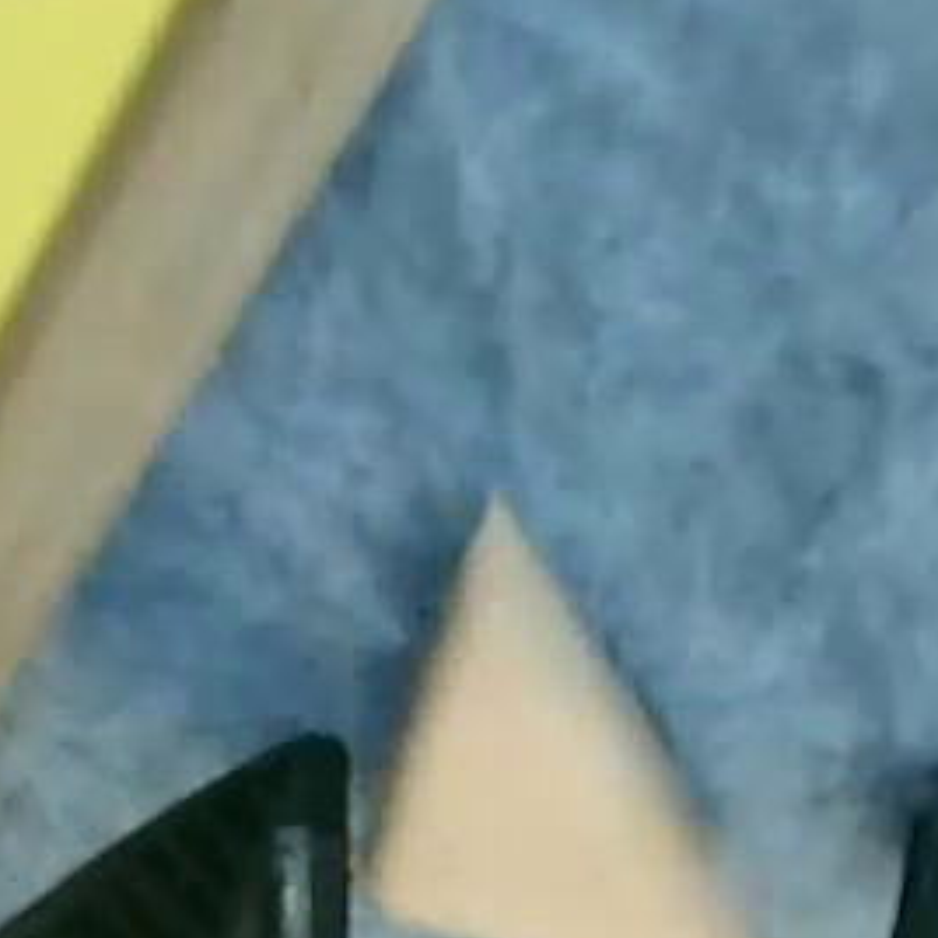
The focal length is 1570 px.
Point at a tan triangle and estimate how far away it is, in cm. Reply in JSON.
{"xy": [544, 789], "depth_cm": 10.6}
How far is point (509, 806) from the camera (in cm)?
10.7
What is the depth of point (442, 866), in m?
0.110
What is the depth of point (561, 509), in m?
0.110
